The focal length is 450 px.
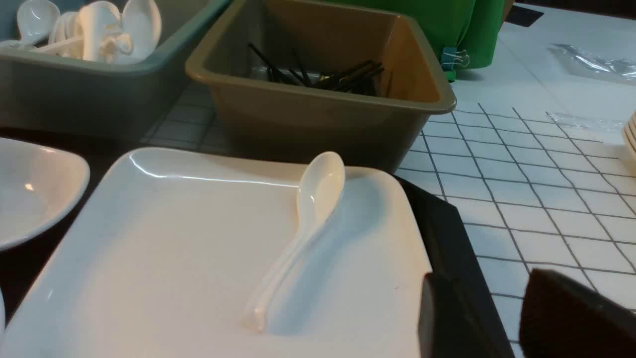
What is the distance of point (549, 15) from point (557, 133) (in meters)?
0.762

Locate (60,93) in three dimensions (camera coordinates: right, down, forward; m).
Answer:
(-0.221, -0.078, 0.377)

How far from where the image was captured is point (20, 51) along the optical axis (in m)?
0.349

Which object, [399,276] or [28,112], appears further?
[28,112]

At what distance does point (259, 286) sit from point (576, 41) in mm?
986

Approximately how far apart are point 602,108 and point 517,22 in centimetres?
47.9

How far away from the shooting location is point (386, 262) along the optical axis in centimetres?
32.3

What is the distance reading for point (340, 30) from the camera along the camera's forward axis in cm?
60.2

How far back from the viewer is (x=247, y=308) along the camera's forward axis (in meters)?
0.278

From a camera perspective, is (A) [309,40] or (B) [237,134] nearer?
(B) [237,134]

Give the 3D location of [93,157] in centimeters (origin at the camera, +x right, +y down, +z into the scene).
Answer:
(-20.2, -2.6, 39.2)

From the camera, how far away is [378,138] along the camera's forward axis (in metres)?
0.403

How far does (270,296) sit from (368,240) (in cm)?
9.0

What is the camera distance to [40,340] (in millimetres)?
239

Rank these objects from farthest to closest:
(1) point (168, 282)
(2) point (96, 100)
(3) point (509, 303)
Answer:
(2) point (96, 100)
(3) point (509, 303)
(1) point (168, 282)

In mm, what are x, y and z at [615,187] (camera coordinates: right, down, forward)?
(310, 0, 486)

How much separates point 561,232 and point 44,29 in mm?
544

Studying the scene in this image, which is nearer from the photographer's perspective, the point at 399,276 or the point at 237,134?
the point at 399,276

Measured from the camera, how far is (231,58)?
475 mm

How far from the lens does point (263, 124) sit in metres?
0.397

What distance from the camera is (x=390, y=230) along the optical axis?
34.9 cm

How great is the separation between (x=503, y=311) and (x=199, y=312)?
208 mm

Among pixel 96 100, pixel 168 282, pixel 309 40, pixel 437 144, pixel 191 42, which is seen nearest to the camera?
pixel 168 282
